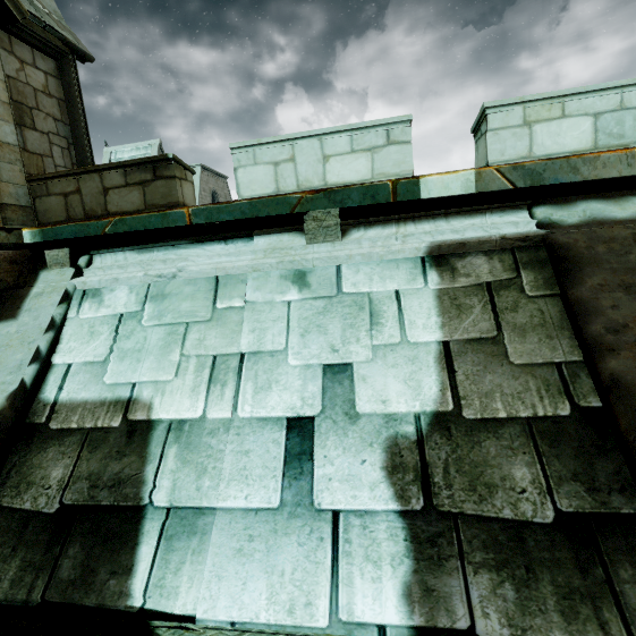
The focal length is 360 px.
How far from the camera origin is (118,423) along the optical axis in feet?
6.46

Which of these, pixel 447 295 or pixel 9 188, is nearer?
pixel 447 295

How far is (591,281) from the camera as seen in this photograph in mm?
1792

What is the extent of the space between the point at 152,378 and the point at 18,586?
3.33 ft

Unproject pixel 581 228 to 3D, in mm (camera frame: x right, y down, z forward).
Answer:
(1425, -489, 1961)

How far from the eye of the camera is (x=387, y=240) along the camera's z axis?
220 cm

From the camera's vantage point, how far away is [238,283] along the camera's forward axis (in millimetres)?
2235

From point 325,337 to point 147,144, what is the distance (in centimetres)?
3726

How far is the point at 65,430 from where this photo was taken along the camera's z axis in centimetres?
202

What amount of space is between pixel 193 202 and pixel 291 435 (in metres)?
5.11

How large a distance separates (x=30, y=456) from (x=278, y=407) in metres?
1.38

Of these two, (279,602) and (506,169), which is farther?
(506,169)

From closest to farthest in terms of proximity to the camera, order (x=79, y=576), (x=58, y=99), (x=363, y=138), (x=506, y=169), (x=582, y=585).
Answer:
1. (x=582, y=585)
2. (x=79, y=576)
3. (x=506, y=169)
4. (x=363, y=138)
5. (x=58, y=99)

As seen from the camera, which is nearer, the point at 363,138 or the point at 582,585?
the point at 582,585

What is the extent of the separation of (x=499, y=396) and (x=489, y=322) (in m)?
0.38

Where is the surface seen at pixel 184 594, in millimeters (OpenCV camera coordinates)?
(-537, 1107, 1485)

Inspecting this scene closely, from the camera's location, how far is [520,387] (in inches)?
66.8

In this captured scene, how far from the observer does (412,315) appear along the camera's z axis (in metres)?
1.96

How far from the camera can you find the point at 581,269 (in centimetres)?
184

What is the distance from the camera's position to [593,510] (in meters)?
1.40

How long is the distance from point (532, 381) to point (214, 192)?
124 feet

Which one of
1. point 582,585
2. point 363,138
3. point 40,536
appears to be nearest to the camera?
point 582,585

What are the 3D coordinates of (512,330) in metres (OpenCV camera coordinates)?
(0.98, 0.06, 1.83)
